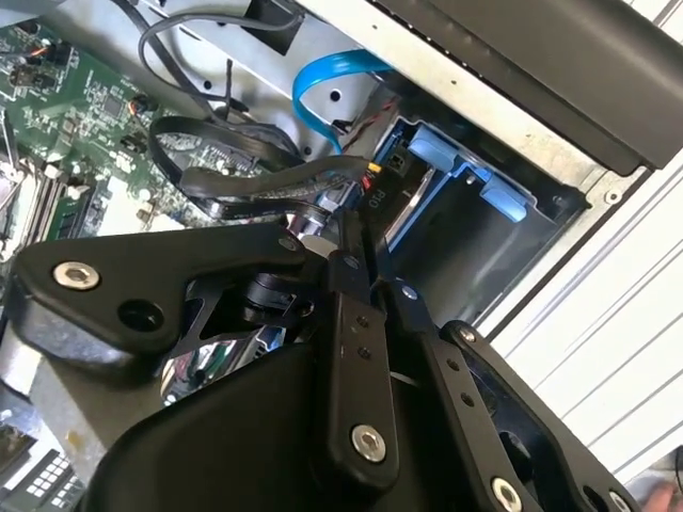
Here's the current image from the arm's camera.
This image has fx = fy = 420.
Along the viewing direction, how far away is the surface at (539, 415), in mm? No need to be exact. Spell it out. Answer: ninety-five millimetres
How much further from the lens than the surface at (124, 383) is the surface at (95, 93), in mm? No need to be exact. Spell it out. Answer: two hundred twenty-five millimetres
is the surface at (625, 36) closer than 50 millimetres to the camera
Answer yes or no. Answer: no
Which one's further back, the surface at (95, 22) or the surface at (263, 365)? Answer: the surface at (95, 22)
